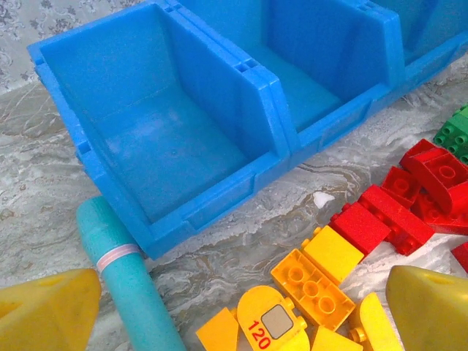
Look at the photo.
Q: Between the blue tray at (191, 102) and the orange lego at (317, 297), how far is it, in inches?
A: 11.1 in
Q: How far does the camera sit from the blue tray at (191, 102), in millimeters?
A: 385 mm
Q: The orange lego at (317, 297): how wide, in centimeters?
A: 3.4 cm
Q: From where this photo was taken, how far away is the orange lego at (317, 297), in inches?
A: 9.1 in
